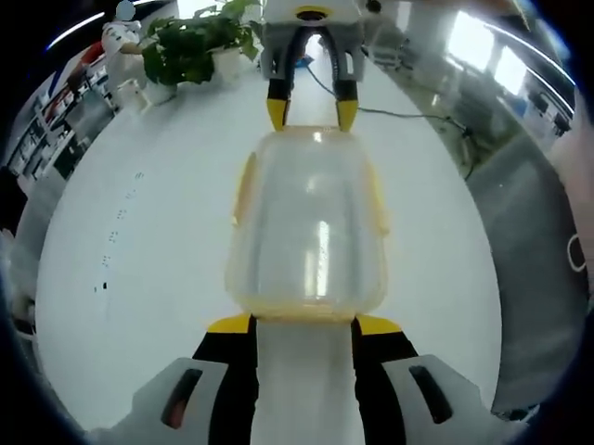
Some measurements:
How far does the container at (306, 226) sit from the spot at pixel (218, 128)? (Unit: inches) Answer in JSON.
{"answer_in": 10.5}
in the picture how much farther away the container at (306, 226) is than the spot at pixel (351, 274)
(Unit: inches) Answer in JSON.
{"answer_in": 1.2}
please estimate depth for the spot at pixel (375, 65)
(Unit: inches) Answer in JSON.
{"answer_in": 22.0}
Okay, the spot at pixel (218, 128) versus the spot at pixel (400, 211): which one's closer to the camera? Answer in JSON.
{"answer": "spot at pixel (400, 211)"}
